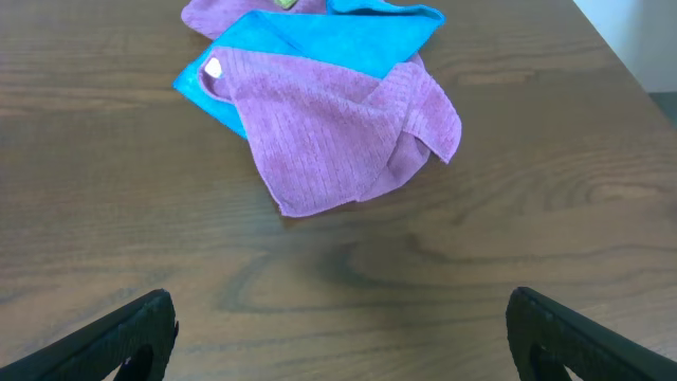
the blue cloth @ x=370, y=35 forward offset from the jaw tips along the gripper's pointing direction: 35.1 centimeters.
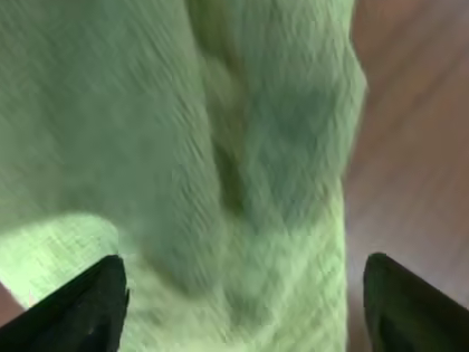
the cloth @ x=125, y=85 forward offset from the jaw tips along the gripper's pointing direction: 1.9 centimeters.
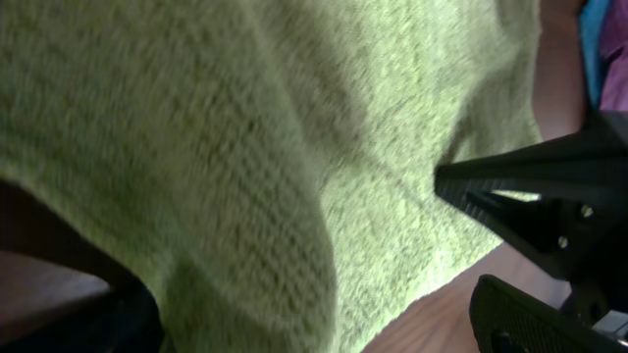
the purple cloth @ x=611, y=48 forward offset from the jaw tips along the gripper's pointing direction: 25.2 centimeters.
